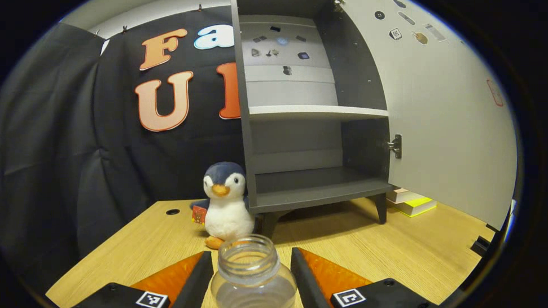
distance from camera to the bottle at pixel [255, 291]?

About 0.086 metres

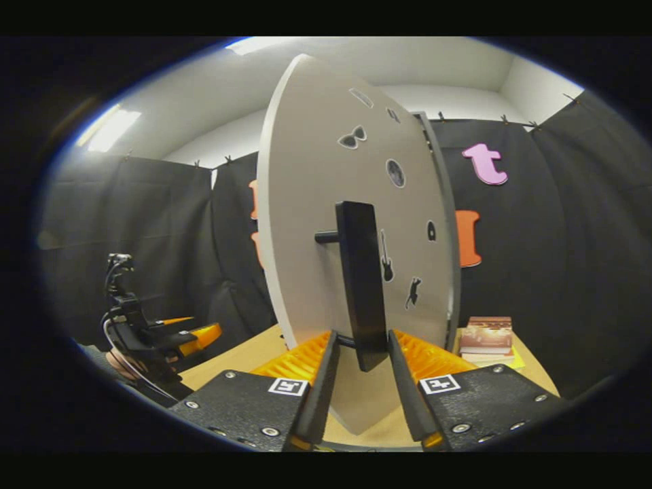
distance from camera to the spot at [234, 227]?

About 1.077 metres

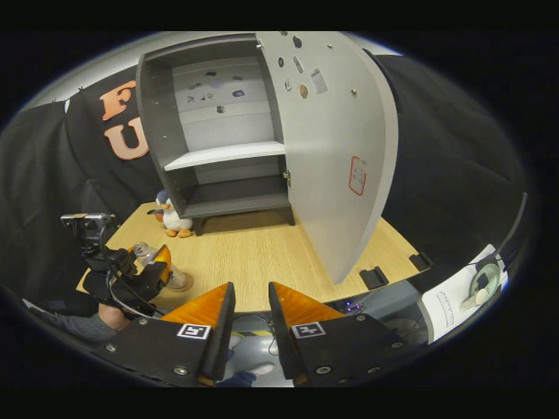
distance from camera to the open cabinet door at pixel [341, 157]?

About 0.238 metres

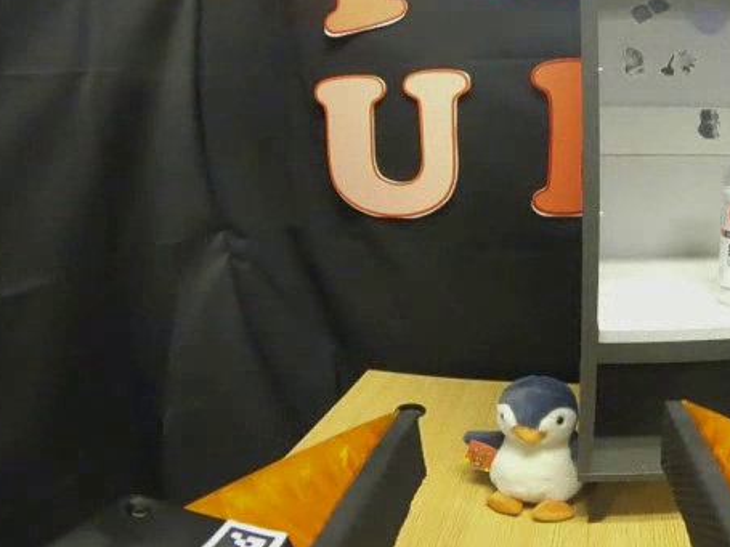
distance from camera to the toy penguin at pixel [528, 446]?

About 0.581 metres

